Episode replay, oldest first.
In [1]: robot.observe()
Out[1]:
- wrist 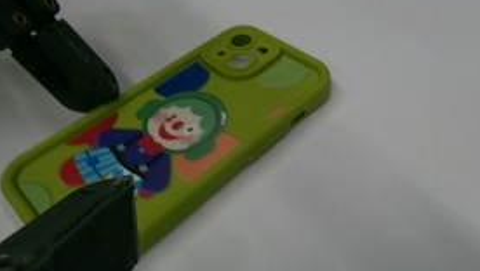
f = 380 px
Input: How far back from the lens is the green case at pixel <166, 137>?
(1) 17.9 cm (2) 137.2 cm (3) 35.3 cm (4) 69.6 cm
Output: (1)
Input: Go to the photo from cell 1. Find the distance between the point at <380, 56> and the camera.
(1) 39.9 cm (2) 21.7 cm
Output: (2)
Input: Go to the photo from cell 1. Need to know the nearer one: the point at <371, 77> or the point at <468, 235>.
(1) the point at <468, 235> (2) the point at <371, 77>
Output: (1)
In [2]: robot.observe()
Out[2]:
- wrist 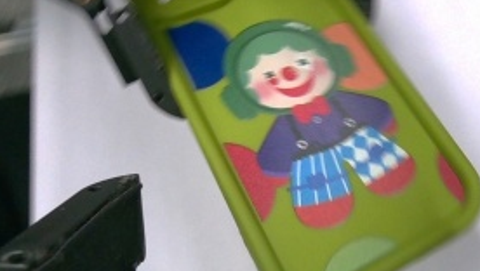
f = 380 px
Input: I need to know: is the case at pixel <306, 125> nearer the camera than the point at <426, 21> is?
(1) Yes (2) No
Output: (1)
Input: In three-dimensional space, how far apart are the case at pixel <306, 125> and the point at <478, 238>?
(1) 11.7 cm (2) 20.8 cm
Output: (1)
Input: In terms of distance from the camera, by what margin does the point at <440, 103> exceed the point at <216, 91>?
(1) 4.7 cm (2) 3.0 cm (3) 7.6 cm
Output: (3)
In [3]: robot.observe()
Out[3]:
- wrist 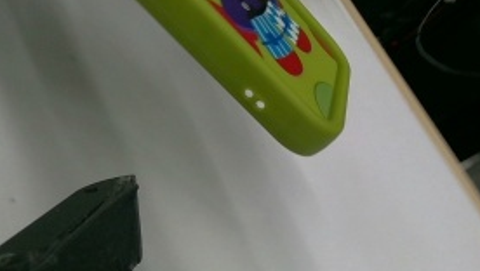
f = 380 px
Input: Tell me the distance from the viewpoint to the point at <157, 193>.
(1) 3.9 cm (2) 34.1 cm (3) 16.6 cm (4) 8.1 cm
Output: (3)
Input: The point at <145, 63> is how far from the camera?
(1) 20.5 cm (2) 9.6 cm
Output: (1)
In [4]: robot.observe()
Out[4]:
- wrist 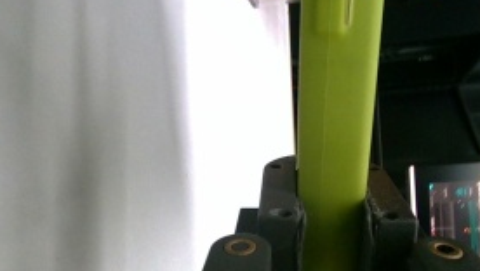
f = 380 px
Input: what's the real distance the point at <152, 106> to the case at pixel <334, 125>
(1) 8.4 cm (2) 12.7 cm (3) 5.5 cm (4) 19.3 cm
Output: (2)
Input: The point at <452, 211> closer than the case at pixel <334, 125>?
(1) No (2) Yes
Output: (1)
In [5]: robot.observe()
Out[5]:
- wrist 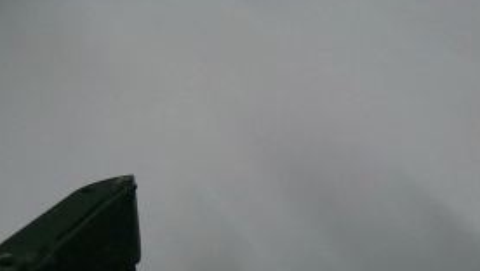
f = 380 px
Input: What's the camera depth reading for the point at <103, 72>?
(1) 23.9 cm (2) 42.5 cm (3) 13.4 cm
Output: (1)
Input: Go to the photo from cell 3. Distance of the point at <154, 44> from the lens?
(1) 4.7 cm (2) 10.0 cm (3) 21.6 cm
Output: (3)
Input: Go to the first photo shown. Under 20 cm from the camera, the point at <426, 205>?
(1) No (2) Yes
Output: (2)
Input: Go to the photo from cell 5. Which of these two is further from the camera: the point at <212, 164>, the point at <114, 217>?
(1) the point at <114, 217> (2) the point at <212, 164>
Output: (2)
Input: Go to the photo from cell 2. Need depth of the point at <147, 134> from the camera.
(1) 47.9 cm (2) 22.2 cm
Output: (2)
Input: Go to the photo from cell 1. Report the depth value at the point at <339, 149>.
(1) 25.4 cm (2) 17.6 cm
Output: (2)
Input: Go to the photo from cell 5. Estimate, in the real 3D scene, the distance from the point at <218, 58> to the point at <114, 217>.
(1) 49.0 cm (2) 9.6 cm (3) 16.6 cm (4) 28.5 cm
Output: (3)
